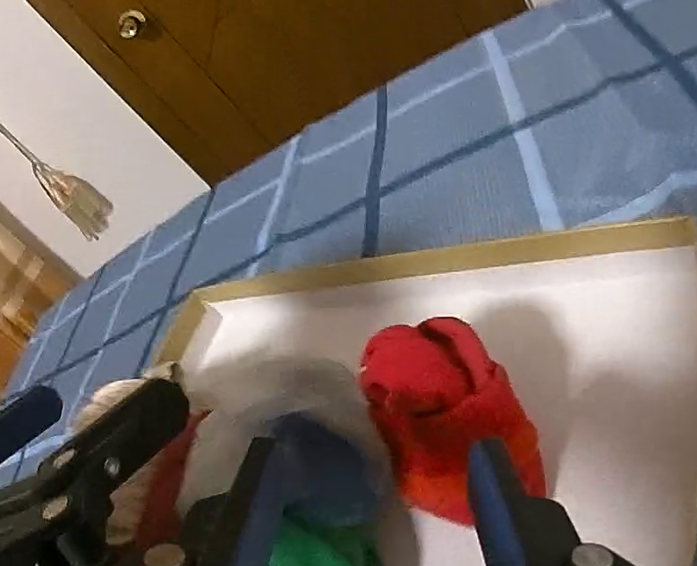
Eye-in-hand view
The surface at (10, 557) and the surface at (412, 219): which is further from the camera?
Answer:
The surface at (412, 219).
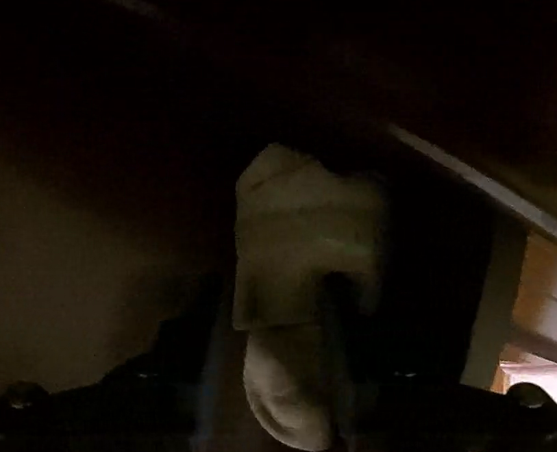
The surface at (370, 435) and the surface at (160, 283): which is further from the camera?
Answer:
The surface at (160, 283).
